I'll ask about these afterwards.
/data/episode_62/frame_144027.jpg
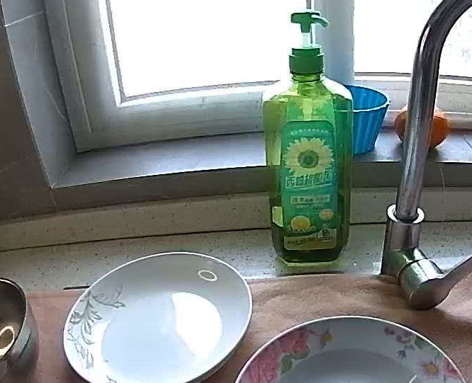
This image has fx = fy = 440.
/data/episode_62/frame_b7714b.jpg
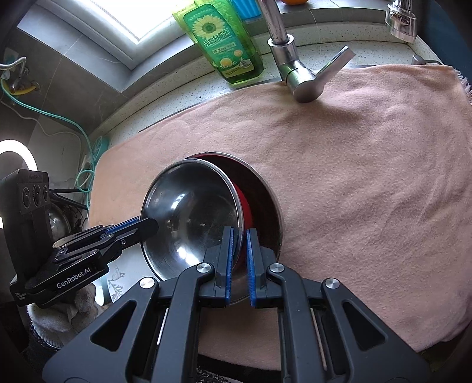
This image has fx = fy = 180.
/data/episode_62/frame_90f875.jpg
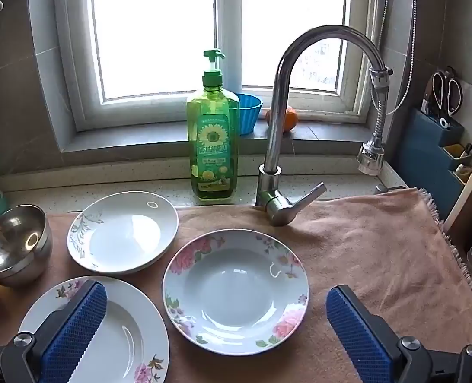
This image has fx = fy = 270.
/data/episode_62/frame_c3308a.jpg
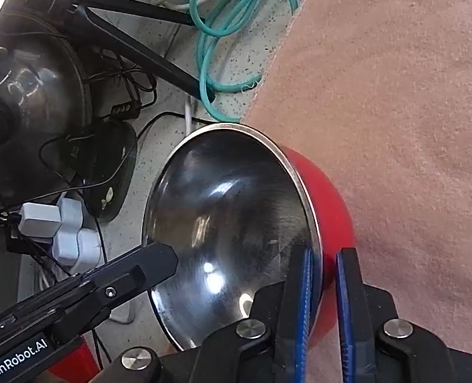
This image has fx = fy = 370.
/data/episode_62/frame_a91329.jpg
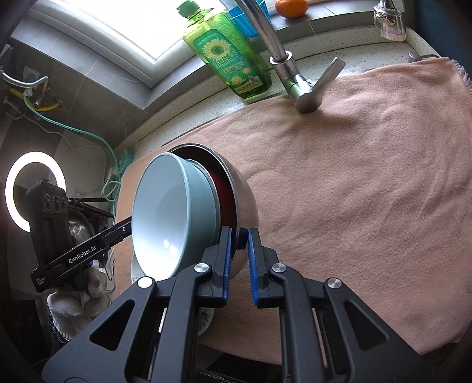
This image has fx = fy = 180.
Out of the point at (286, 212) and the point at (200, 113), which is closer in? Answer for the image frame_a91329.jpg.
the point at (286, 212)
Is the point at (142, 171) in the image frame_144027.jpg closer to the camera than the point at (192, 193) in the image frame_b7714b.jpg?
no
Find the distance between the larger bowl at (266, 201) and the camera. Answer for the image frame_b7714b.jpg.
13.2 centimetres
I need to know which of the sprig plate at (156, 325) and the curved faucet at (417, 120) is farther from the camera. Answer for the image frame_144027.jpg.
the sprig plate
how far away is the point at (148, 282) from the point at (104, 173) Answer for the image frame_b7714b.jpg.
48.0 centimetres
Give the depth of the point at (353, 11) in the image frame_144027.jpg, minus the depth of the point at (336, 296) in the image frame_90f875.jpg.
46.0 centimetres
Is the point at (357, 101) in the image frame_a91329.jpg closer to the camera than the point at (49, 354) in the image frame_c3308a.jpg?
no
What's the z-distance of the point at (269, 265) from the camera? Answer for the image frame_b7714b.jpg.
8.3 centimetres
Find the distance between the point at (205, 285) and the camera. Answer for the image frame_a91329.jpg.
7.0 centimetres
